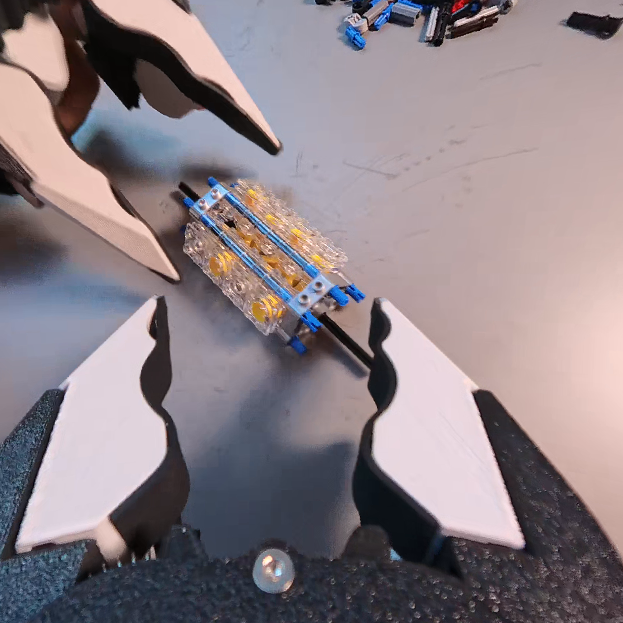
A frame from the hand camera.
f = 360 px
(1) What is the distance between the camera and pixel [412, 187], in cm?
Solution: 19.8 centimeters
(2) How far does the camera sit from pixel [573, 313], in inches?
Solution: 6.5 inches
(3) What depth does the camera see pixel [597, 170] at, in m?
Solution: 0.190 meters
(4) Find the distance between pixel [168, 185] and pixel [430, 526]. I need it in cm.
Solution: 21.8 centimeters
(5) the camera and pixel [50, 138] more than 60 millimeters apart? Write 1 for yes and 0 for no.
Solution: 1
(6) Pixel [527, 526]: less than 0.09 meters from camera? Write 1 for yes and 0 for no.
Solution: 1
